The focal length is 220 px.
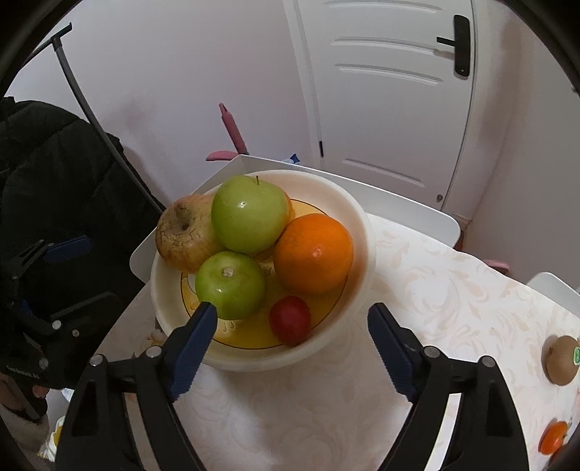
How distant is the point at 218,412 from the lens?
0.427 feet

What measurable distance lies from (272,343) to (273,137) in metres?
0.987

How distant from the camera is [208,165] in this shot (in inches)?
28.98

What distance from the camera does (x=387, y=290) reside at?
0.168m

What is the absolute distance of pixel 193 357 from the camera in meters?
0.076

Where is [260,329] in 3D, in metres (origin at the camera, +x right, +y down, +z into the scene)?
(-0.023, 0.063, 0.162)

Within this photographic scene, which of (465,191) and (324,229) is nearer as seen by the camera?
(324,229)

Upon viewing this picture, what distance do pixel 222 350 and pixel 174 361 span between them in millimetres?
89

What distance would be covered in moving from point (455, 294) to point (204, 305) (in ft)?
0.626

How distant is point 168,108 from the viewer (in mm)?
504

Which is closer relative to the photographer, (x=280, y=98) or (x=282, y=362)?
(x=282, y=362)

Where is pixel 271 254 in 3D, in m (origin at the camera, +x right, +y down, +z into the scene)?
(-0.014, 0.005, 0.166)

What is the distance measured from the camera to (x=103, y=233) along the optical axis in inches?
13.62

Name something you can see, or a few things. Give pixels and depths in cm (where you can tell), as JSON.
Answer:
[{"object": "orange", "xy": [314, 253], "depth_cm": 14.2}, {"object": "red fruit", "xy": [290, 320], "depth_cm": 13.8}, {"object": "kiwi", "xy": [561, 359]}, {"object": "bowl", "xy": [363, 232], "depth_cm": 17.0}, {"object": "table", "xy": [435, 290], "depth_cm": 15.7}]

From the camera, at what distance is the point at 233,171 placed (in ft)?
0.877

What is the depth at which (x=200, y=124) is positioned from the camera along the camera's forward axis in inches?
24.71

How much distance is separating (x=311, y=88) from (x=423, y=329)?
1.155m

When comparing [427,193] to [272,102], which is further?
[427,193]
